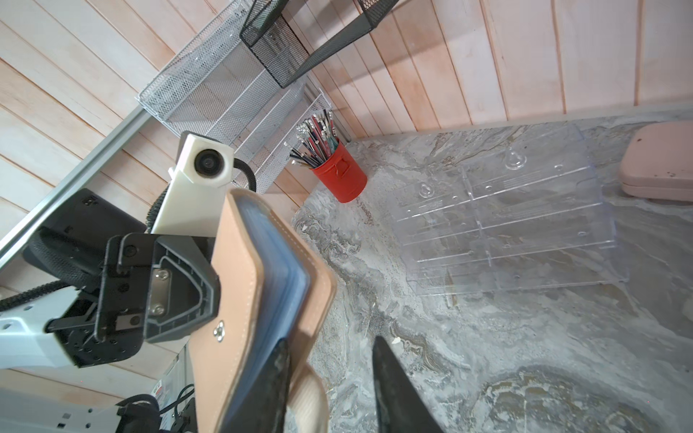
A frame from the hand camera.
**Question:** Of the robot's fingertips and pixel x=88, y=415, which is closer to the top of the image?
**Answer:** the robot's fingertips

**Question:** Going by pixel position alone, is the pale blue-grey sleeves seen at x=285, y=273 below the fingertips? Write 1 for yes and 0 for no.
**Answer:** 0

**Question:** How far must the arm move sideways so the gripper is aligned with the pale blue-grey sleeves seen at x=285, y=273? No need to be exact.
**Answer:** left 2 cm

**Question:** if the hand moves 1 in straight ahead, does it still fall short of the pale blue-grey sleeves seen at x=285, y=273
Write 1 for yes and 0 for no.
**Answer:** 0

